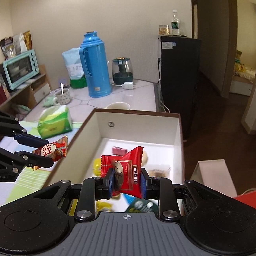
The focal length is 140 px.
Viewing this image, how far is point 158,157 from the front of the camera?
41.1 centimetres

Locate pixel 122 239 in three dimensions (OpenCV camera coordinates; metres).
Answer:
(-0.002, 0.037, 0.039)

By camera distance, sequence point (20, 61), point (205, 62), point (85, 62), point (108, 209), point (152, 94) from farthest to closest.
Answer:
1. point (205, 62)
2. point (20, 61)
3. point (152, 94)
4. point (85, 62)
5. point (108, 209)

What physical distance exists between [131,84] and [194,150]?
0.992 m

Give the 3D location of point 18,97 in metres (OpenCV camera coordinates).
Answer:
(-1.132, -0.330, 1.196)

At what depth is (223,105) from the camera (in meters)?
2.029

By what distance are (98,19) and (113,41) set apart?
0.259 meters

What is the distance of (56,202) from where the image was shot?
0.058m

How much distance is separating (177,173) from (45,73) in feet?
5.295

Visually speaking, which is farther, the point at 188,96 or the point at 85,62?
the point at 188,96

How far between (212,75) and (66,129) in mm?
3046

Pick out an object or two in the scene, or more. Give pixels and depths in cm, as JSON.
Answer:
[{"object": "plain red packet", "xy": [125, 166], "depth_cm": 13.2}]

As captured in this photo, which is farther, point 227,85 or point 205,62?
point 205,62

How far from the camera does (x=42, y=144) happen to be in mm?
201

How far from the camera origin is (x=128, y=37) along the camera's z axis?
1110mm

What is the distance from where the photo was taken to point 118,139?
0.475 m

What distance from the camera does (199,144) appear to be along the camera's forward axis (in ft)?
4.693

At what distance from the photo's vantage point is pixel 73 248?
0.033 metres
